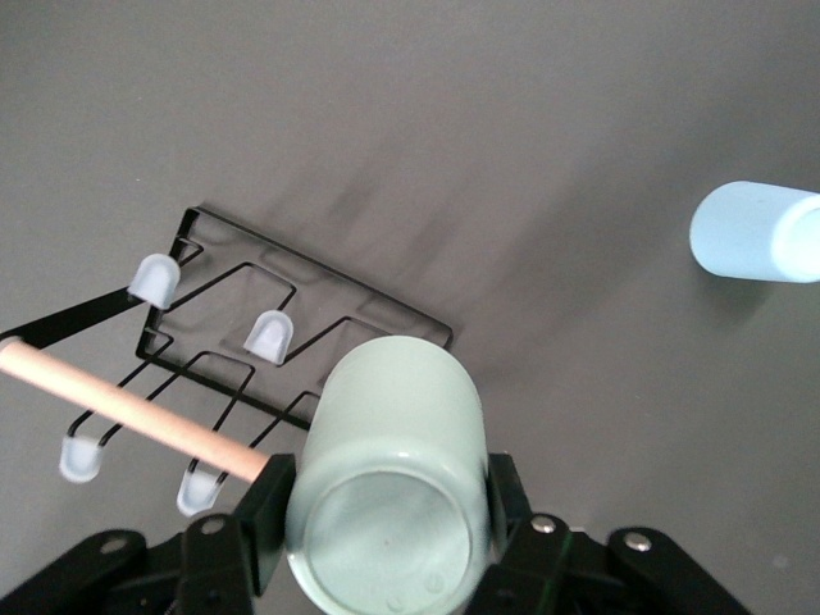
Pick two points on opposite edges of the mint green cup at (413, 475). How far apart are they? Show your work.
Real span ≈ 5.4 cm
Endpoints: (296, 475), (487, 475)
Span in pixels = 487 − 296 = 191 px
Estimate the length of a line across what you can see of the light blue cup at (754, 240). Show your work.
Real span ≈ 7.2 cm
Endpoints: (752, 280), (759, 183)
Span in pixels = √((759 − 752)² + (280 − 183)²) = 97 px
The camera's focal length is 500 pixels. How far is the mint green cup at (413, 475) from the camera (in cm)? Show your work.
Distance = focal length × real span / span in pixels = 500 × 5.4 / 191 = 14.1 cm
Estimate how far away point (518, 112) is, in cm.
37.1
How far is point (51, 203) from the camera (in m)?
0.374
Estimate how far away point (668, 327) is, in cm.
41.4
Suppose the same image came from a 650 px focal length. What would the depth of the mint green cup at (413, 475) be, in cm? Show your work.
Distance = focal length × real span / span in pixels = 650 × 5.4 / 191 = 18.4 cm
